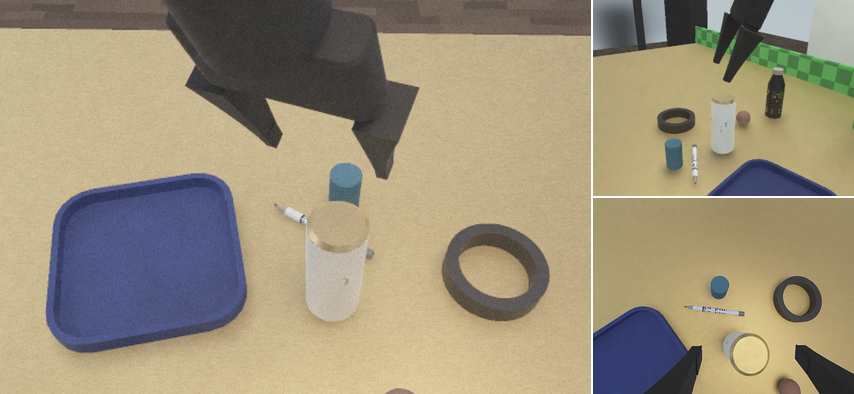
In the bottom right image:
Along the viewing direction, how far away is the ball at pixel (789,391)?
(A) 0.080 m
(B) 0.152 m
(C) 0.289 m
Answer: C
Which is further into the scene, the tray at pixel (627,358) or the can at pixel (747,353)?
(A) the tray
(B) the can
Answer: A
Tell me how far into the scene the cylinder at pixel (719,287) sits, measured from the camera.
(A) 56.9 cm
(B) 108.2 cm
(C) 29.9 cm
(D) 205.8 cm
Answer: C
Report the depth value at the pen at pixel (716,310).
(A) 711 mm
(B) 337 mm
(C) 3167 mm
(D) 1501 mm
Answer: B
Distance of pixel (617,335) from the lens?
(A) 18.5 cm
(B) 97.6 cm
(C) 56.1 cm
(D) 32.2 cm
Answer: D
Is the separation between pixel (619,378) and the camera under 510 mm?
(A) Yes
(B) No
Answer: A
